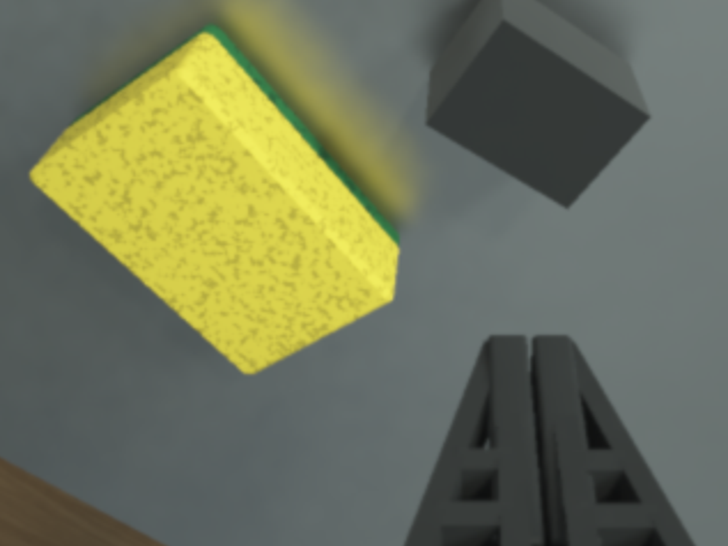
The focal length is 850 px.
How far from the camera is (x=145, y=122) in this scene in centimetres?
23.0

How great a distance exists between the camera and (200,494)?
37.9 centimetres

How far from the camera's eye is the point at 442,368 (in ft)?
1.056

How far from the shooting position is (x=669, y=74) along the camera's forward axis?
0.787ft

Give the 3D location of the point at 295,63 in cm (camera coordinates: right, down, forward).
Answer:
(-2.0, -6.3, 25.1)

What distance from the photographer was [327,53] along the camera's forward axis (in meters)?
0.248

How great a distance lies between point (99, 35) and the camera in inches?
9.94

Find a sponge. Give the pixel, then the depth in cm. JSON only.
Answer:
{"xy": [223, 205], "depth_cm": 24.4}

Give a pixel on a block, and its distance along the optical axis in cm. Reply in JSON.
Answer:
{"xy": [533, 95], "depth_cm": 21.2}

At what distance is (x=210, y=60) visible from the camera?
233mm

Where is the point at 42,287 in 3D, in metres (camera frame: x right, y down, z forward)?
(-0.112, 0.004, 0.315)

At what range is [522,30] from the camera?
0.665 feet
